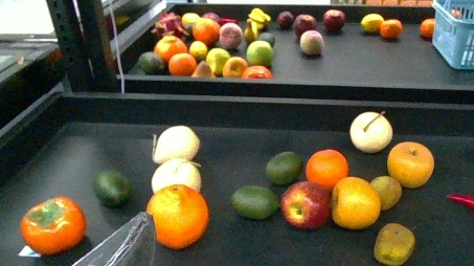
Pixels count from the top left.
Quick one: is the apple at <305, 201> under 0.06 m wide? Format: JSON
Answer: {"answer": false}
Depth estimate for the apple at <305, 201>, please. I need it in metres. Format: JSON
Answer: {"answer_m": 0.676}
